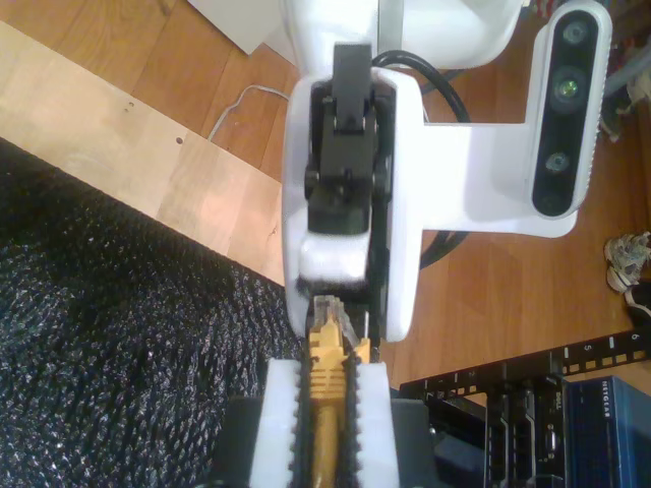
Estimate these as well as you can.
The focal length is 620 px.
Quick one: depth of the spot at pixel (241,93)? 188.3 centimetres
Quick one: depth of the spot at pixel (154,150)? 68.7 centimetres
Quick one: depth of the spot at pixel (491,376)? 61.6 centimetres
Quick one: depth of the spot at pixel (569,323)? 252.4 centimetres
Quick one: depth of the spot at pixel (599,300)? 273.3 centimetres
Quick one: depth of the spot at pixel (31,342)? 45.3 centimetres
